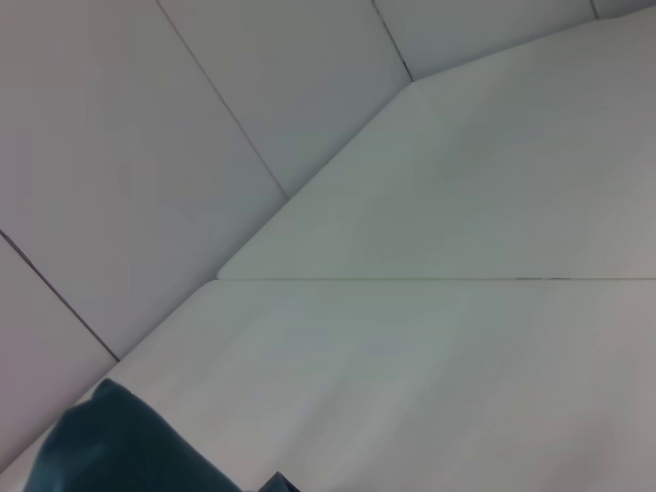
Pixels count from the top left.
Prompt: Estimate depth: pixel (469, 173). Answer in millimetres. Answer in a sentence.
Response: Relative to the camera, pixel (469, 173) sits at a depth of 750 millimetres.

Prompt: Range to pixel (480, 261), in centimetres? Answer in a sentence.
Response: From the viewpoint of this photo, pixel (480, 261) is 57.9 centimetres away.

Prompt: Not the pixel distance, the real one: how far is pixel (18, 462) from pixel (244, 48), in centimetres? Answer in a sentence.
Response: The actual distance between pixel (18, 462) and pixel (244, 48) is close to 67.1 centimetres.

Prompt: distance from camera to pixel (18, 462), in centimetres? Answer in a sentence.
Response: From the lens, pixel (18, 462) is about 79.7 centimetres away.

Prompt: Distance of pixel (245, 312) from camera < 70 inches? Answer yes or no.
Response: yes

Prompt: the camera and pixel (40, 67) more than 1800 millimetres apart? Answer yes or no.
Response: no

